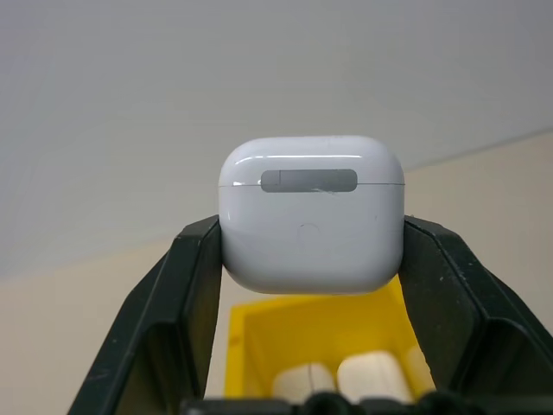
> Depth estimate for point x=296, y=269, please.
a: 15 centimetres
b: 5 centimetres
c: 9 centimetres
c: 9 centimetres
> Work out how far point x=293, y=358 is from the white case at x=311, y=212.
a: 18 centimetres
b: 9 centimetres
a: 18 centimetres
> What's the depth of point x=371, y=157 in this frame?
a: 9 centimetres
b: 5 centimetres
c: 3 centimetres
a: 9 centimetres
> Determine whether point x=352, y=177 or point x=244, y=316 is closer to the camera.
a: point x=352, y=177
b: point x=244, y=316
a: point x=352, y=177
> Tell me how far into the scene the white case at x=311, y=212 sits, measured from the camera.
a: 3 centimetres
b: 5 centimetres
c: 9 centimetres
d: 1 centimetre
c: 9 centimetres
> Depth-wise, point x=326, y=141 or point x=293, y=358: which comes first?
a: point x=293, y=358
b: point x=326, y=141
b: point x=326, y=141
> Report the depth value at point x=372, y=194.
a: 17 centimetres
b: 9 centimetres
b: 9 centimetres
